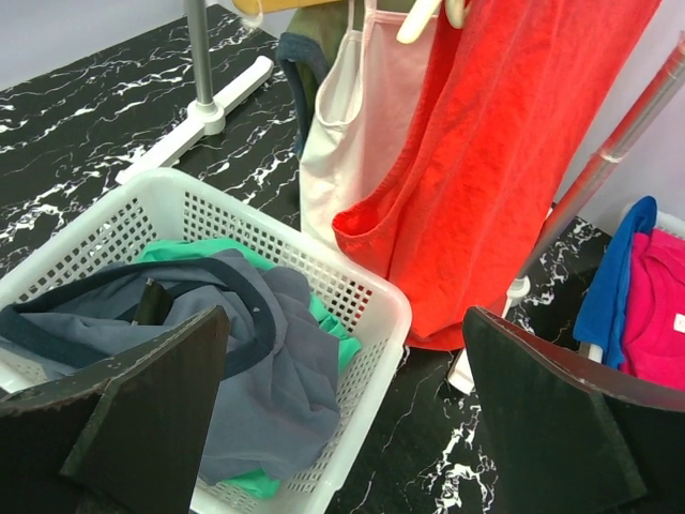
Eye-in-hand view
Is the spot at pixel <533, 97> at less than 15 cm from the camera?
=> No
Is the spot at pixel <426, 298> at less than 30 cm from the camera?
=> No
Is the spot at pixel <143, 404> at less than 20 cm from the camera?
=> Yes
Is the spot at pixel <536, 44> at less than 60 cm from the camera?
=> Yes
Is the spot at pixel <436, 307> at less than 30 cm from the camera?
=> No
